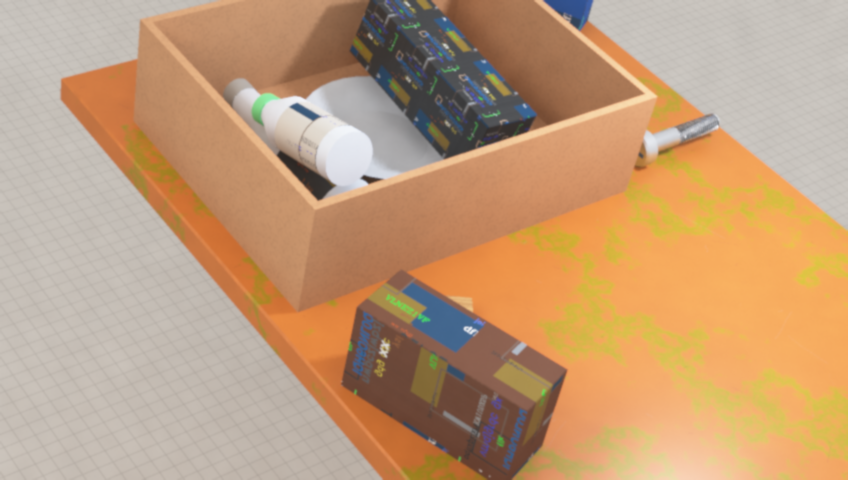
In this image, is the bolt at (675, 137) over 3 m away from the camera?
no
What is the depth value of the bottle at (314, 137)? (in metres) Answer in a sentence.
The range from the camera to the bottle at (314, 137) is 1.37 m.
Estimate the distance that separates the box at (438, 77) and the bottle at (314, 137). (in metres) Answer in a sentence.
The segment joining the box at (438, 77) and the bottle at (314, 137) has a length of 0.19 m.
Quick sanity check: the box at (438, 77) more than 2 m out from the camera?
no
